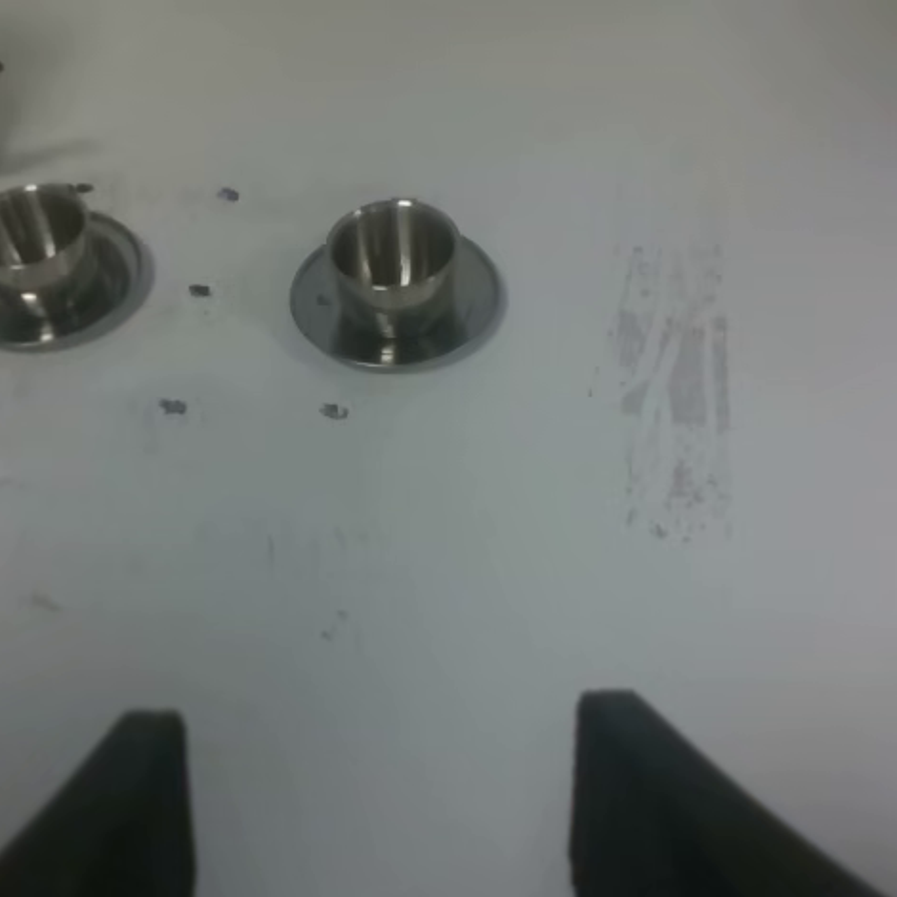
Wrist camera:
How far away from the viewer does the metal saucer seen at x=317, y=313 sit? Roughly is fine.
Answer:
52 centimetres
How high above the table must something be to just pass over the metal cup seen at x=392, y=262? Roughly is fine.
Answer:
4 centimetres
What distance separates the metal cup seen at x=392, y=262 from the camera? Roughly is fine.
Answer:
51 centimetres
